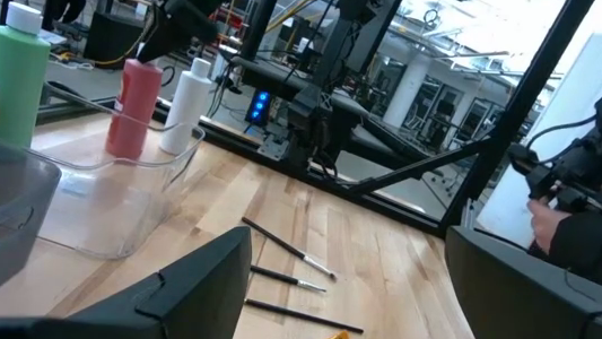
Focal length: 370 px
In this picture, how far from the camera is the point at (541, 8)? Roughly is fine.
About 390 centimetres.

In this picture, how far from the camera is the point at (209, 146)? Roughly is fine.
About 74 centimetres.

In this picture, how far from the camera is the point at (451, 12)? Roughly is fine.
About 424 centimetres.

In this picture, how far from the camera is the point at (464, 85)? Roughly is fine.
About 420 centimetres.

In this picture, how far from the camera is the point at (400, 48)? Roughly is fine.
About 437 centimetres.

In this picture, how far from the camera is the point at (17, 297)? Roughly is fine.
About 27 centimetres.

